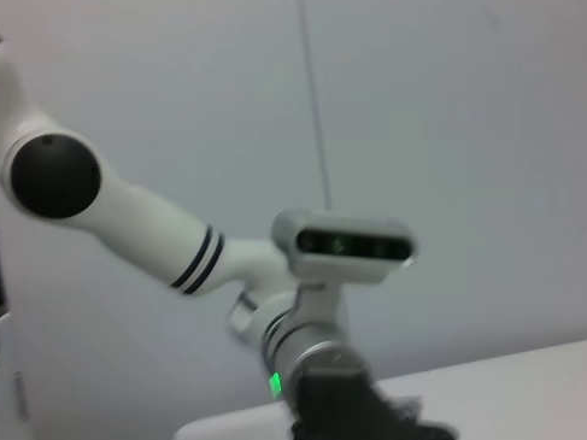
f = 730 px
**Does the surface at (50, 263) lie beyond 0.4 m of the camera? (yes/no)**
Yes

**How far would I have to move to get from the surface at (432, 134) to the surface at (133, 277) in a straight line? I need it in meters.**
Roughly 0.41 m

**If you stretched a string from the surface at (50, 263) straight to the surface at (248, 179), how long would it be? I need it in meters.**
Roughly 0.25 m

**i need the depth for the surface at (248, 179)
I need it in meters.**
Roughly 0.90 m

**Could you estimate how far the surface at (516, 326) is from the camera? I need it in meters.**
Roughly 0.97 m

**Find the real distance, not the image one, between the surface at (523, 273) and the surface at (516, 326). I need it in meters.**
Roughly 0.07 m

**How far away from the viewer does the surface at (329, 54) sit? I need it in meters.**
Roughly 0.90 m

